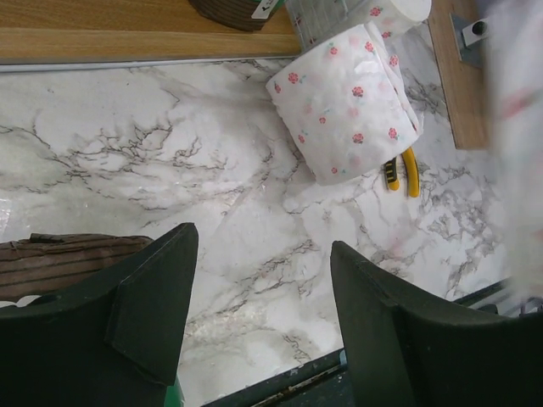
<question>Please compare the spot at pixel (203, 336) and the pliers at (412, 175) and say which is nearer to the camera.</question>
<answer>The closer one is the spot at pixel (203, 336).</answer>
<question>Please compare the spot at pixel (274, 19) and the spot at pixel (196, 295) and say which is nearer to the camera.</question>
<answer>The closer one is the spot at pixel (196, 295).</answer>
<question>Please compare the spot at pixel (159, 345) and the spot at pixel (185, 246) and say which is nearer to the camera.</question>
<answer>The closer one is the spot at pixel (159, 345).</answer>
